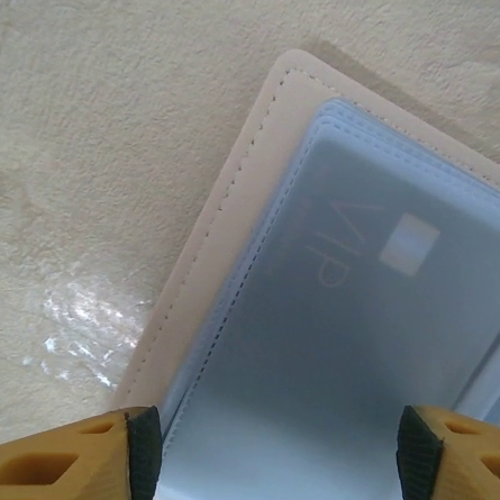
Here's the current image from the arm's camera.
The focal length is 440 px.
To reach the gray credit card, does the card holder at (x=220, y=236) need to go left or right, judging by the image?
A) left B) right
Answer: B
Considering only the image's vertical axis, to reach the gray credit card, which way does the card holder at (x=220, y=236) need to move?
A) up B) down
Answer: B
